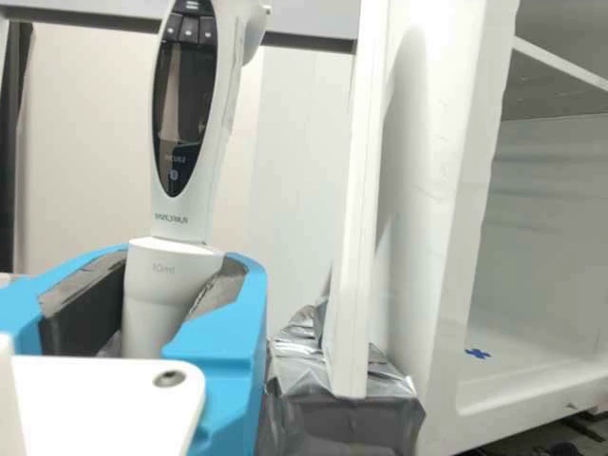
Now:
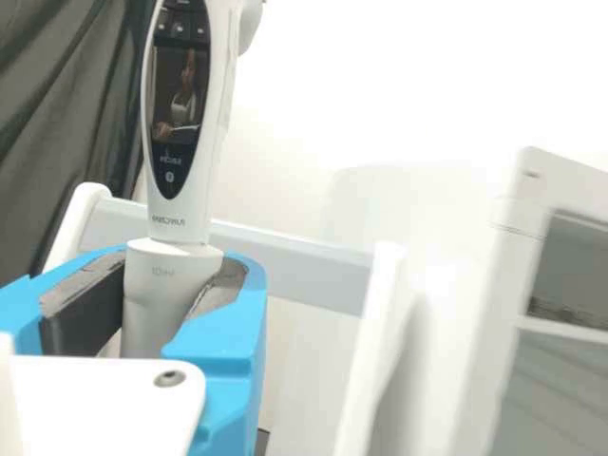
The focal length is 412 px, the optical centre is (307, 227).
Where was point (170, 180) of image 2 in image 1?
moved
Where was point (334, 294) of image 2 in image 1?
[323, 18]
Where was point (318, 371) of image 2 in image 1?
[288, 192]
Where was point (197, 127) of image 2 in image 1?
moved
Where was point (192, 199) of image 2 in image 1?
moved
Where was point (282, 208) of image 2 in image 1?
hidden
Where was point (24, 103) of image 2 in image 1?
out of view
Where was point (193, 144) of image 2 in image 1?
moved
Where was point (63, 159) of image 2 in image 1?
out of view
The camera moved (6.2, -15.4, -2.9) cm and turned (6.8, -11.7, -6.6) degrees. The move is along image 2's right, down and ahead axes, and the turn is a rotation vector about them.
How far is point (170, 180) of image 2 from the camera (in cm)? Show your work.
Same point in image 1: it moved, so can't triangulate
Depth by eye ≈ 11.3 cm
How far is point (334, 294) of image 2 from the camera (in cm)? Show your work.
Same point in image 1: (323, 18)
Lens distortion: small
Without the rotation = (323, 18) rotated by (-6.8, 11.7, 6.6) degrees = (427, 78)
Parallax in y = 78 − 294 = -216 px
Pixels from centre = 78 − 227 = -149 px
Depth = (focal length × move down − pixels from centre × move ahead) / parallax = (412 × (-15.4) − (-149) × (-2.9)) / (-216) = (-6344.8 − 432.1) / (-216) = -6776.9 / (-216) = 31.4 cm
